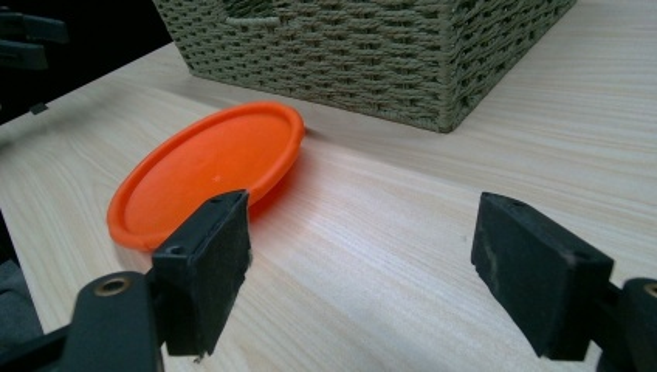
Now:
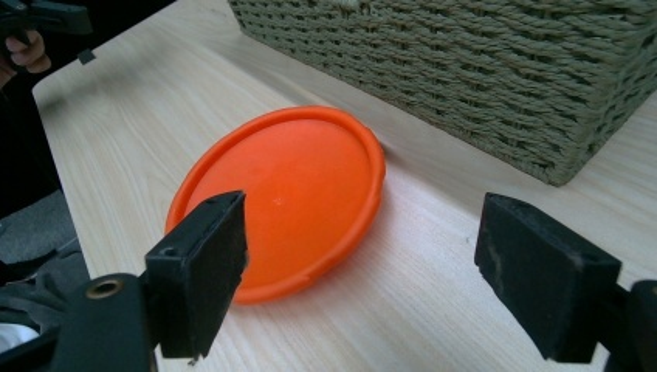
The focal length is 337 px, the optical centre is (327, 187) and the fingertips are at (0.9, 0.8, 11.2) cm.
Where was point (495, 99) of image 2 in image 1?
[386, 68]
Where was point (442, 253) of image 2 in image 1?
[360, 191]
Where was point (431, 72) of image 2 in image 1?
[338, 59]
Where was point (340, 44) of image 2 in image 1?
[270, 58]
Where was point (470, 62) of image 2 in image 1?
[362, 42]
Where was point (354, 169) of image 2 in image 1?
[279, 141]
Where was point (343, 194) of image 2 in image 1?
[272, 160]
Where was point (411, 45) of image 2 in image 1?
[321, 42]
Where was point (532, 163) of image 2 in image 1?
[424, 118]
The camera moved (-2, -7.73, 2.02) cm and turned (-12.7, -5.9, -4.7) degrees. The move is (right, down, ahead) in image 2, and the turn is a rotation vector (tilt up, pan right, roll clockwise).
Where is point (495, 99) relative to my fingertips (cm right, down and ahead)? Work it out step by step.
Same point in image 1: (386, 68)
Lens distortion: small
Corrected for the turn = (386, 68) rotated by (12.7, 5.9, 4.7) degrees = (446, -22)
Shift in y = -22 − 99 = -121 px
Pixels from centre = -22 − 187 = -209 px
Depth = (focal length × move down − pixels from centre × move ahead) ÷ shift = (337 × (-7.73) − (-209) × 2.02) ÷ (-121) = (-2605.01 − (-422.18)) ÷ (-121) = -2182.83 ÷ (-121) = 18.0 cm
Right of the camera = (x − centre x) × depth ÷ focal length = (495 − 327) × 18.0 ÷ 337 = 9.0 cm
Down from the camera = (y − centre y) × depth ÷ focal length = (99 − 187) × 18.0 ÷ 337 = -4.7 cm
Offset = (right, down, depth) − fingertips = (9.0, -4.7, 18.0) − (0.9, 0.8, 11.2) = (8.1, -5.5, 6.8) cm
Would the fingertips close on that exact spot? no
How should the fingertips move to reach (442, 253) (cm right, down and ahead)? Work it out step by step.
Same point in image 1: (360, 191)
Lens distortion: small
Corrected for the turn = (360, 191) rotated by (12.7, 5.9, 4.7) degrees = (399, 119)
Shift in y = 119 − 253 = -134 px
Pixels from centre = 119 − 187 = -68 px
Depth = (focal length × move down − pixels from centre × move ahead) ÷ shift = (337 × (-7.73) − (-68) × 2.02) ÷ (-134) = (-2605.01 − (-137.36)) ÷ (-134) = -2467.65 ÷ (-134) = 18.4 cm
Right of the camera = (x − centre x) × depth ÷ focal length = (442 − 327) × 18.4 ÷ 337 = 6.3 cm
Down from the camera = (y − centre y) × depth ÷ focal length = (253 − 187) × 18.4 ÷ 337 = 3.6 cm
Offset = (right, down, depth) − fingertips = (6.3, 3.6, 18.4) − (0.9, 0.8, 11.2) = (5.4, 2.8, 7.2) cm
Would the fingertips close on that exact spot? no
